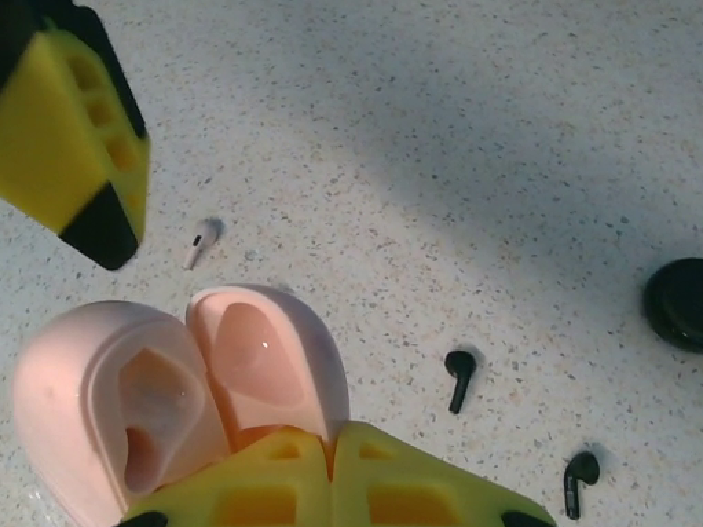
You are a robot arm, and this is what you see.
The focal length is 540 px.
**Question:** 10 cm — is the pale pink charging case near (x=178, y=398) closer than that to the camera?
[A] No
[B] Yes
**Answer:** B

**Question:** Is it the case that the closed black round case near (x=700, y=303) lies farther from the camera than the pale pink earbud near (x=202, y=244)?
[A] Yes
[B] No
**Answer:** B

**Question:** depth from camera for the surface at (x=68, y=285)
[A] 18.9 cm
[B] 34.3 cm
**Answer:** B

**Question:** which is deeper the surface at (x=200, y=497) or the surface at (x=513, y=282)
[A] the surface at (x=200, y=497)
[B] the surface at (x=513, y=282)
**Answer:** B

